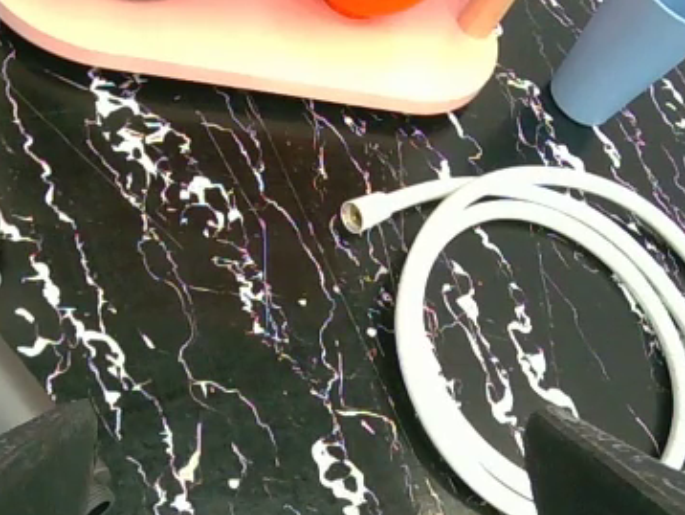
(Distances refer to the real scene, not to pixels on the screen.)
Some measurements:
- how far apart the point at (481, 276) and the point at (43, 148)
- Approximately 30.7cm.
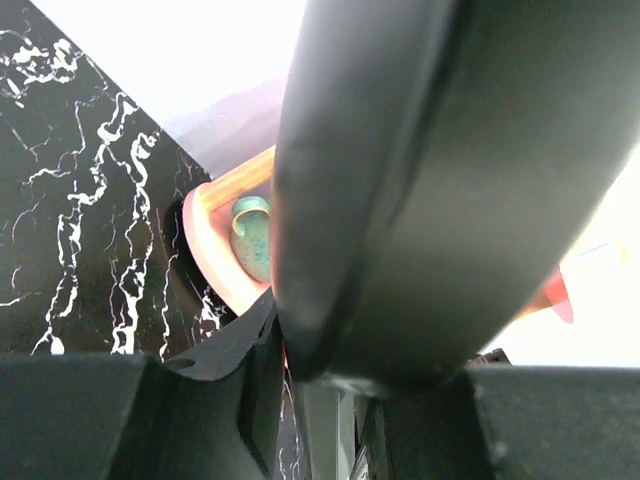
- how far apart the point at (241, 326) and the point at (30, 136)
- Approximately 31.5cm.
